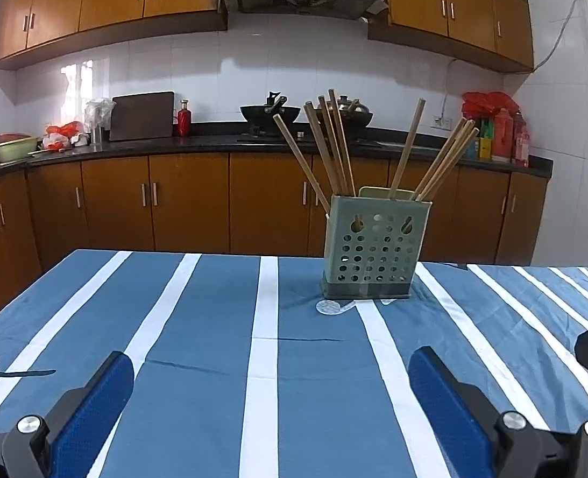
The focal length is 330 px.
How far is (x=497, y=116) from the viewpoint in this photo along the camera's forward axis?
1.735 m

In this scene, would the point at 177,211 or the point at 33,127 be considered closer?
the point at 177,211

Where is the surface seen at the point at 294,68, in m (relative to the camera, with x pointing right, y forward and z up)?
(0.017, 1.860, 1.056)

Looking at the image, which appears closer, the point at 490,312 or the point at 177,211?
the point at 490,312

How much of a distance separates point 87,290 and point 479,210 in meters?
1.856

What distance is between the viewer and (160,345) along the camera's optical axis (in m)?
0.321

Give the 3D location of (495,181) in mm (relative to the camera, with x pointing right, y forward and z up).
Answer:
(1142, 1614, 339)

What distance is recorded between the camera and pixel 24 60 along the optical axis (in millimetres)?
1411

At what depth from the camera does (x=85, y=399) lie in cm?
7.3

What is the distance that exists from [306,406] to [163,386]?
131 millimetres

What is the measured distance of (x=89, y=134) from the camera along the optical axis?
1.756 metres

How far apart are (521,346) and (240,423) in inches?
13.93

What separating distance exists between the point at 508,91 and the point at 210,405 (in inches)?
106.56

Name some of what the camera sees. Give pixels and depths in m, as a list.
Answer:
- wall tiles [165, 75]: 1.786 m
- counter [165, 142]: 1.561 m
- cabinets [187, 204]: 1.502 m

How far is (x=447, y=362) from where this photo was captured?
0.319 meters

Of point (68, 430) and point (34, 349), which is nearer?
point (68, 430)

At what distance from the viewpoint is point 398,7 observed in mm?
1449

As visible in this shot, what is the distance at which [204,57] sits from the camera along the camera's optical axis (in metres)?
1.781
